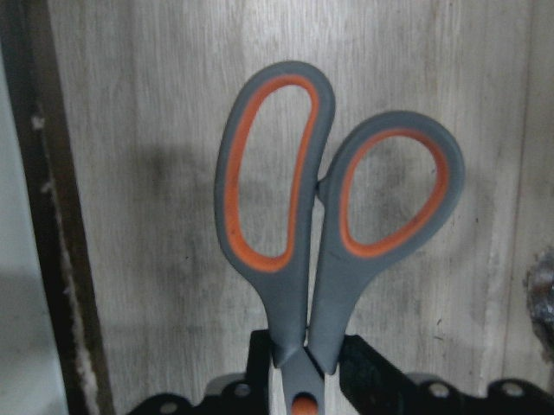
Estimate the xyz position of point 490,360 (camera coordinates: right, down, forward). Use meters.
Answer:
(0.105, 0.075, 0.198)

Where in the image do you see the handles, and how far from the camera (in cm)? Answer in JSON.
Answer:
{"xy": [329, 224], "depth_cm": 13.3}

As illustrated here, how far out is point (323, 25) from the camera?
18.2 centimetres

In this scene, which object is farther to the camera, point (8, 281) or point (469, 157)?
point (469, 157)

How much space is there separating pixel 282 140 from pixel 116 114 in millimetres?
80

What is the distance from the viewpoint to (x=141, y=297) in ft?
0.684

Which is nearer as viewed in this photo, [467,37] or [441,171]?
[441,171]

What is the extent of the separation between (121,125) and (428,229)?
145mm

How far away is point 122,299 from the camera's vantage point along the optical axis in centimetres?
20.8

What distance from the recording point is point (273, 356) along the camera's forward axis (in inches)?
5.82

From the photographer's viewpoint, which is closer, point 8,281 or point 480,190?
point 8,281

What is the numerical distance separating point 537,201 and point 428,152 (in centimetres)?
5.5

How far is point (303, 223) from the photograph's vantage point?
0.447 feet

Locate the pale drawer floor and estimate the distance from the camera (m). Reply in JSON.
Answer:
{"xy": [157, 217], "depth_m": 0.200}

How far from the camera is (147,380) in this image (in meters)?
0.218

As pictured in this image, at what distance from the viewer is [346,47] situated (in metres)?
0.184

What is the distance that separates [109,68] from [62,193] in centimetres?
7.5

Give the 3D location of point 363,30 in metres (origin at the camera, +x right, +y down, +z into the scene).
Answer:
(0.039, -0.081, 0.183)

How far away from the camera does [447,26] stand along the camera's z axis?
0.183m
